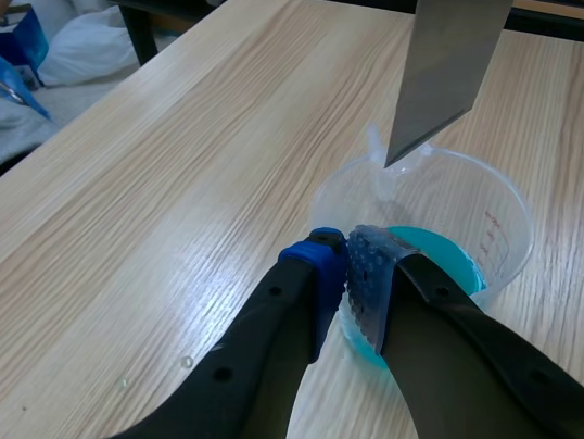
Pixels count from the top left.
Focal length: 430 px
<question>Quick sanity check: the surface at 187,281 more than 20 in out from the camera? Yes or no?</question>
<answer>No.</answer>
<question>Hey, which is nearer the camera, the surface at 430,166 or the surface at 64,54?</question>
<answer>The surface at 430,166.</answer>
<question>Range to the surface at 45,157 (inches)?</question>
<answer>About 14.6 in.</answer>
